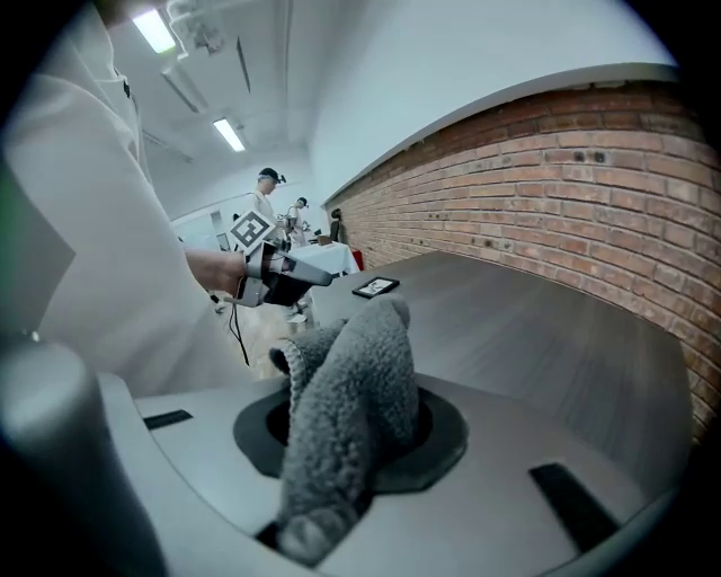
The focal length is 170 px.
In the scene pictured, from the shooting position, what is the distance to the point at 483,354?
29.2 cm

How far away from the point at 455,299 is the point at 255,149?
4.866 meters

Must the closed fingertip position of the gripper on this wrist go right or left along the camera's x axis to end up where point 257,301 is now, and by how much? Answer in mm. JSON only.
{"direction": "left", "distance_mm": 162}

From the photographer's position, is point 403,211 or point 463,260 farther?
point 403,211

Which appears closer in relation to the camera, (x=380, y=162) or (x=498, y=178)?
(x=498, y=178)

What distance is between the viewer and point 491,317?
1.255 feet

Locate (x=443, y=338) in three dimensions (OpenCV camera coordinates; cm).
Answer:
(19.5, 12.6, 36.3)

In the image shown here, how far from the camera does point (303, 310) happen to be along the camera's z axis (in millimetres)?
2203

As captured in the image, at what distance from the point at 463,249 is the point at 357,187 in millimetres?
1602

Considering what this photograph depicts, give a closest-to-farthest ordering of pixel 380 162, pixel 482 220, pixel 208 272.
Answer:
pixel 208 272 < pixel 482 220 < pixel 380 162

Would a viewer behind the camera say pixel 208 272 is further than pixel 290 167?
No

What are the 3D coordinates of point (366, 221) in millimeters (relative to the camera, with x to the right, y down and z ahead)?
(90, -768, 2013)

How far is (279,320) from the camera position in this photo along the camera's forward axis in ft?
6.837

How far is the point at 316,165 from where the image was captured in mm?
3092

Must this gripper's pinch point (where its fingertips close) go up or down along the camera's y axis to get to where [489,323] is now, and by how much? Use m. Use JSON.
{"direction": "down", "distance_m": 0.047}

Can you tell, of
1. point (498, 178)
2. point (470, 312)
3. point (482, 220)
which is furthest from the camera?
point (482, 220)

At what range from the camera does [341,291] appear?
71.0 centimetres

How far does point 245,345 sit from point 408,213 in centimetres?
214.3

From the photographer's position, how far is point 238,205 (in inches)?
130.09

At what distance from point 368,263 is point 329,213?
210.9cm

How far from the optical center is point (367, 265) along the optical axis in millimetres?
2428

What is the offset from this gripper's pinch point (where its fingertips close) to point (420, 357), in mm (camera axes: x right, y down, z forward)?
(135, 100, 223)

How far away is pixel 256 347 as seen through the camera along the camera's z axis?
1630 millimetres

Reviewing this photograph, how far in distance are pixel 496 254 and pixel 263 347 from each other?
6.867 ft

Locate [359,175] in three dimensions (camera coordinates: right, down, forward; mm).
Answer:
(6, -1124, 1587)

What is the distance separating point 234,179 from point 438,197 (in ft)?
14.465

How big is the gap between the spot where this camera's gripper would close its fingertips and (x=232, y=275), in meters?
0.260
